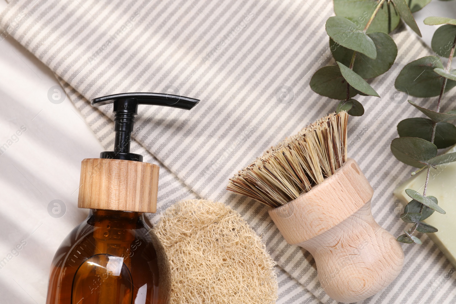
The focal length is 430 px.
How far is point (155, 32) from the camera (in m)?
0.261
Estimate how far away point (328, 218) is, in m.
0.221
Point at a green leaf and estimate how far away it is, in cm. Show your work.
Position in the image: (364, 61)
Opposite edges: (335, 58), (396, 53)
Size in the image = sqrt((396 - 335)^2 + (58 - 53)^2) = 61 px
True size: about 3.7 cm
Distance from the camera = focal length * true size / size in the image = 430 * 3.7 / 61 = 26.1 cm
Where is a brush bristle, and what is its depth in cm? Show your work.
Position in the image: (296, 163)
Opposite edges: (245, 195), (346, 131)
Size in the image = sqrt((346 - 245)^2 + (195 - 131)^2) = 120 px
True size: about 6.3 cm
Distance from the camera = focal length * true size / size in the image = 430 * 6.3 / 120 = 22.6 cm
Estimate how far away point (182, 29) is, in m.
0.263
